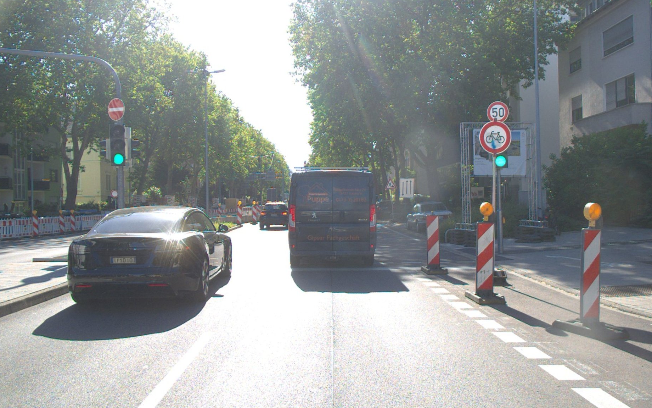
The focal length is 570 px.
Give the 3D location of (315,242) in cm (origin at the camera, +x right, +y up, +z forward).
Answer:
(-23, -80, 1265)

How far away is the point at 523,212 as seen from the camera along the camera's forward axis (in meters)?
22.0

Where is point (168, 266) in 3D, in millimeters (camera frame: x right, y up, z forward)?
(-2063, -779, 7544)

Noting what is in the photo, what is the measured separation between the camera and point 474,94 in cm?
3343

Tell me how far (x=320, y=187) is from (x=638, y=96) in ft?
78.9

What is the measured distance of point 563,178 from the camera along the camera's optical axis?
27.3 metres

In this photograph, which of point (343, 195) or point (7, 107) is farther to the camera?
point (7, 107)

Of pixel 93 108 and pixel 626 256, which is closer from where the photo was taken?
pixel 626 256

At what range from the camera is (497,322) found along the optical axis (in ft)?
23.7

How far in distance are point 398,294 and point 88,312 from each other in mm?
4699

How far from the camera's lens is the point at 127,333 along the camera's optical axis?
680cm

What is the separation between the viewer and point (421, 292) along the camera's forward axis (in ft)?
31.2

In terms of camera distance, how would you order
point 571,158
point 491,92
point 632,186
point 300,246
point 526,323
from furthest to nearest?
point 491,92, point 571,158, point 632,186, point 300,246, point 526,323

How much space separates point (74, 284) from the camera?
7.37m

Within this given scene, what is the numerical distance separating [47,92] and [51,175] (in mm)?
20932

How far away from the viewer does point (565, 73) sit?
38111mm

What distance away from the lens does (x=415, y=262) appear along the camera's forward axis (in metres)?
14.0

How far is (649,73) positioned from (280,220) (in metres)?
20.3

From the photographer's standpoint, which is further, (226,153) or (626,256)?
(226,153)

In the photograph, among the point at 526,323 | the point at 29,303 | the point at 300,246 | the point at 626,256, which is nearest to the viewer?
the point at 526,323

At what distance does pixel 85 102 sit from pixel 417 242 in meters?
28.9

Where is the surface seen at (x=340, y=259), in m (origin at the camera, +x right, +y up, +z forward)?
(0.32, -1.16, 12.52)

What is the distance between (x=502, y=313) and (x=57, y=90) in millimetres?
39072
